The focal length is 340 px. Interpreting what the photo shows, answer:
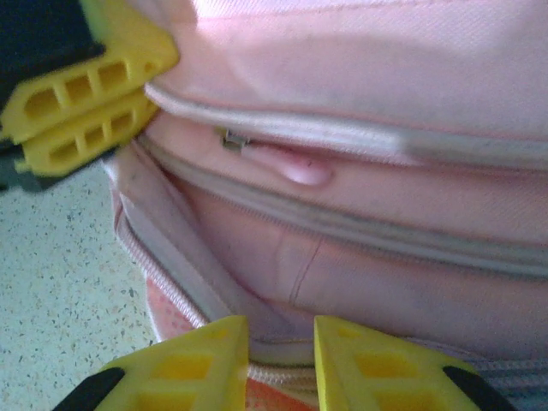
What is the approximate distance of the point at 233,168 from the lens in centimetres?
14.3

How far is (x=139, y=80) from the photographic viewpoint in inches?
4.58

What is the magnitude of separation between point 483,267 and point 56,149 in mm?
150

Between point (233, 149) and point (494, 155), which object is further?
point (233, 149)

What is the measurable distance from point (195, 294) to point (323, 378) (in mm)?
70

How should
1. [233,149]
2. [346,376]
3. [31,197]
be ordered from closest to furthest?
[346,376] → [233,149] → [31,197]

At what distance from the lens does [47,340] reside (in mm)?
201

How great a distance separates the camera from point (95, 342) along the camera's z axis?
18.6 centimetres

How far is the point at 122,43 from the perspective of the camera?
103mm

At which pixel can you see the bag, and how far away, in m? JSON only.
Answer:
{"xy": [385, 223], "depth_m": 0.122}

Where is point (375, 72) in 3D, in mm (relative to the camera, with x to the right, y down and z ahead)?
(32, -44, 107)

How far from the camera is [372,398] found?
0.056m

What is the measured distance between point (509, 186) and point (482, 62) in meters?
0.039

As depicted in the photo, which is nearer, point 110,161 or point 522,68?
point 522,68

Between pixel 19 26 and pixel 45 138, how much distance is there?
3.3 centimetres

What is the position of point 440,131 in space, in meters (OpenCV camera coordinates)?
(0.049, -0.023, 0.100)

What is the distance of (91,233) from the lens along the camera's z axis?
202 millimetres

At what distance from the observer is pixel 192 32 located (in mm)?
127
